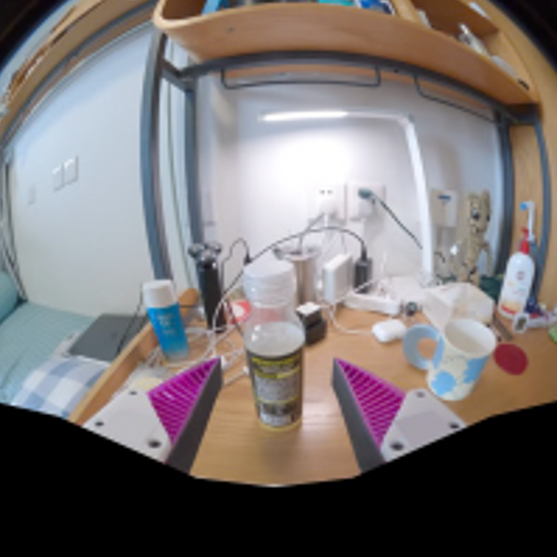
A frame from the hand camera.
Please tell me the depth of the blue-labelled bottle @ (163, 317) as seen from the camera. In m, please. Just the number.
0.342
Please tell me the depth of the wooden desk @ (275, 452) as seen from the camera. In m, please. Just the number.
0.217
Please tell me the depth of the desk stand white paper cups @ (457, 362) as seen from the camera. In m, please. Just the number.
0.196
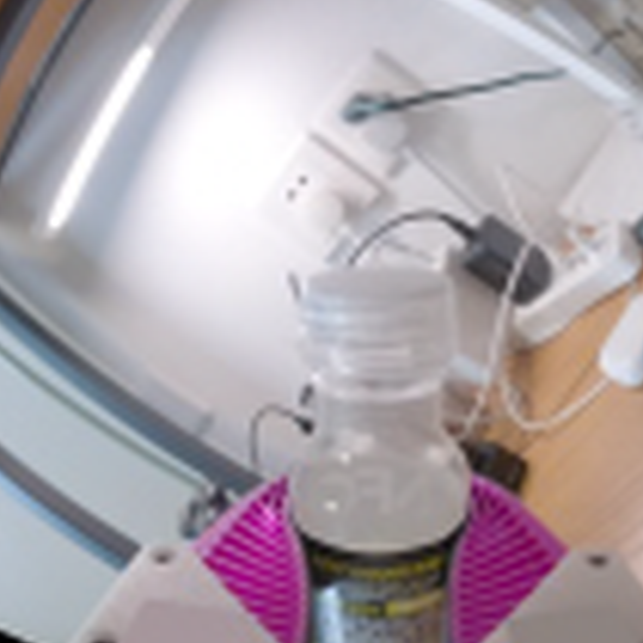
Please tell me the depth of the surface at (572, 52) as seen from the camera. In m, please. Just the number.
0.334
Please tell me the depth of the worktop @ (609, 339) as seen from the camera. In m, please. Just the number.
0.291
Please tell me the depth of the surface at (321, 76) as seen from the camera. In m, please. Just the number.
0.435
